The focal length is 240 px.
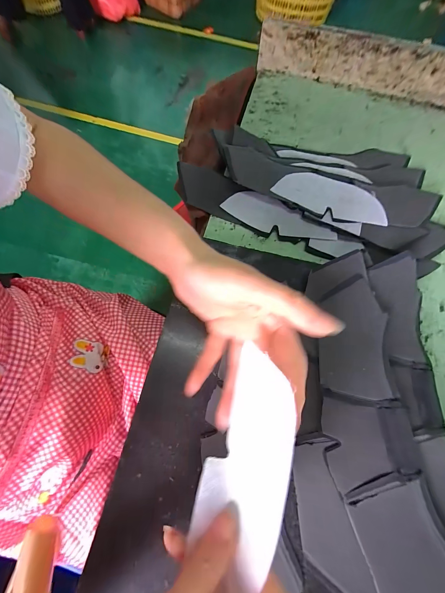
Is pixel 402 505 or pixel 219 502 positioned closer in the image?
pixel 219 502

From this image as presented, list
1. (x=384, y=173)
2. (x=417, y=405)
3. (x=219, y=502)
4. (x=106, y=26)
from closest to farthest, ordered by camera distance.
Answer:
1. (x=219, y=502)
2. (x=417, y=405)
3. (x=384, y=173)
4. (x=106, y=26)

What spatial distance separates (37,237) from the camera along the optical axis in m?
1.162

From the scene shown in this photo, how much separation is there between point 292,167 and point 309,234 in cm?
10.9

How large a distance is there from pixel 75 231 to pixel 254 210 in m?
1.121

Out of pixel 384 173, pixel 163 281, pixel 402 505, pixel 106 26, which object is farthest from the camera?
pixel 106 26

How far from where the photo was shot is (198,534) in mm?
157

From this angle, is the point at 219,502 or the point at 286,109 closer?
the point at 219,502

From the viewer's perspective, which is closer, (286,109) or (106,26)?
(286,109)

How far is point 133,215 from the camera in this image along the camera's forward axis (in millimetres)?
199

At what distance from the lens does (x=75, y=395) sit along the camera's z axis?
299mm

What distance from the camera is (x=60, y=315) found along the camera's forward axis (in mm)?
350

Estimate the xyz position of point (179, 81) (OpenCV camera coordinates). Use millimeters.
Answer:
(-313, -1551, 1764)

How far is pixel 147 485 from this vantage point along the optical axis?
23.4 cm

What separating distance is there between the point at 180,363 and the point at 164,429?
66 mm

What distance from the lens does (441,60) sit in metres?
0.418

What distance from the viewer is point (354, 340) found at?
26.4 centimetres

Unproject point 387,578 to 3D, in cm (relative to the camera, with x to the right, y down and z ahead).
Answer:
(13.5, 23.1, 19.9)

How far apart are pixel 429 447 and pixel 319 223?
0.910 feet

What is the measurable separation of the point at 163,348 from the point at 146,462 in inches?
4.35

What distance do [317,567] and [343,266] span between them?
28.9cm

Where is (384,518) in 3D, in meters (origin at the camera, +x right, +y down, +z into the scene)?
(0.140, 0.193, 0.212)

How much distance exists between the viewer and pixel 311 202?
0.344 meters
